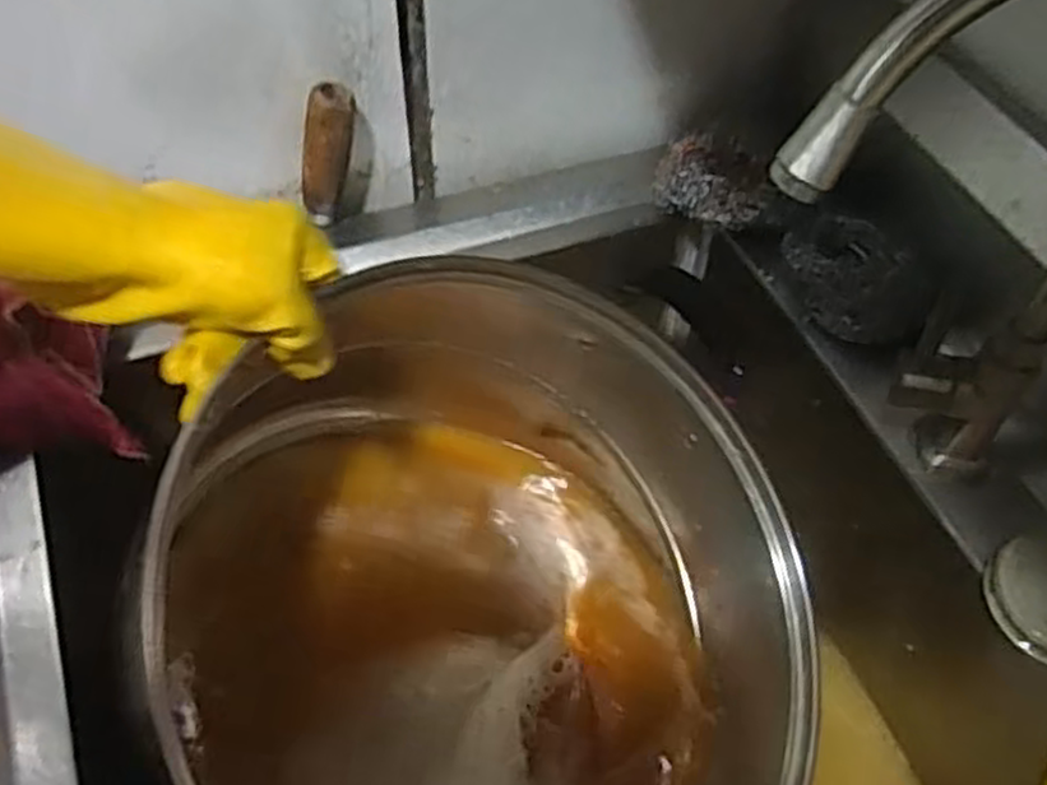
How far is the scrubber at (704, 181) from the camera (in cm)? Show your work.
Endpoints: (652, 186), (770, 186)
Real size ≈ 8.5 cm
Apparent size = 770 - 652 = 118 px
Focal length ≈ 930 px
Depth = focal length * real size / apparent size = 930 * 8.5 / 118 = 67.0 cm
